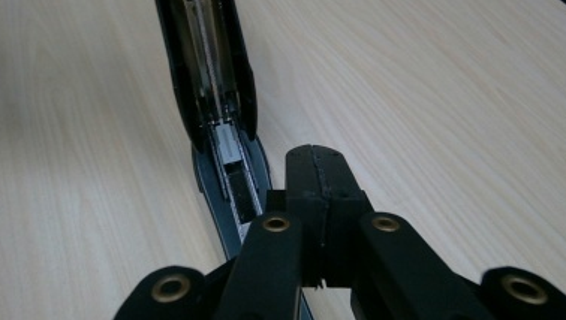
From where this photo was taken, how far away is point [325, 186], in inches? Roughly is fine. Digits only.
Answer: 4
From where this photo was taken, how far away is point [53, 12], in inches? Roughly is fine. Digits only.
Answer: 12
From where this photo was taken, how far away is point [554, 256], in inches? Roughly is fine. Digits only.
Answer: 9
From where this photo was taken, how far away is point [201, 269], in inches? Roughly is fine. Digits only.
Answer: 9
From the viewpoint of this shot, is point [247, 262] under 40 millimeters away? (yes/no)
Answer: No.
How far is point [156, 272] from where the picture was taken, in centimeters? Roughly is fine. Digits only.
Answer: 6
